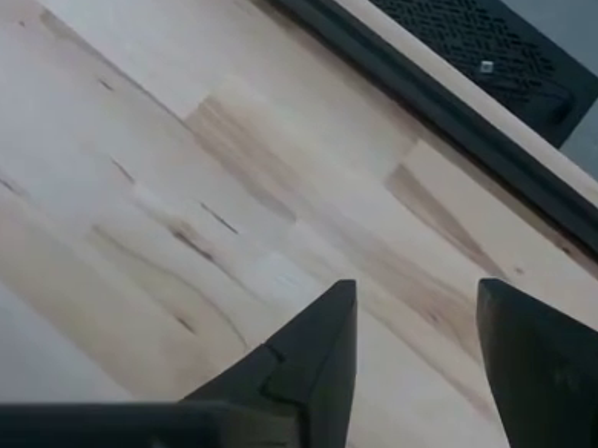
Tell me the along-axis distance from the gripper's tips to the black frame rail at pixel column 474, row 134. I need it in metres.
0.209 meters
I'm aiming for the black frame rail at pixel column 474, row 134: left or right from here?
right
